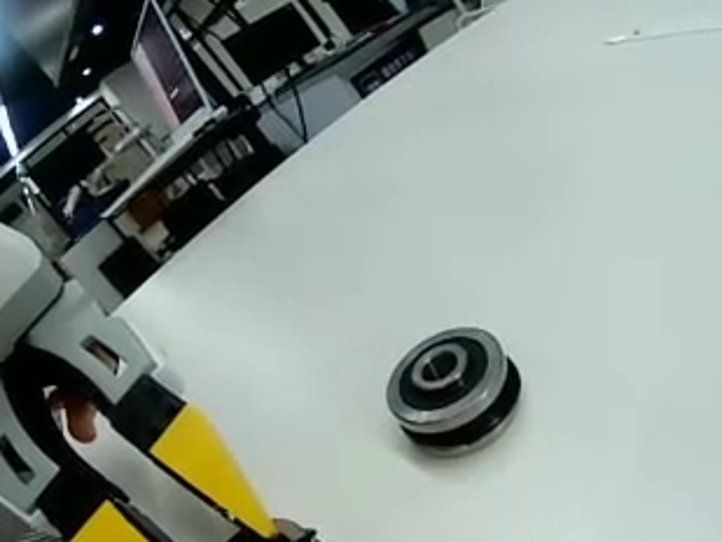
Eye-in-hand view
The distance between the lens and the point at (356, 197) is 408 millimetres.
In this image, the depth of the point at (150, 335) is roughly 415 millimetres.
The range from the camera to the point at (592, 342) is 156 millimetres.
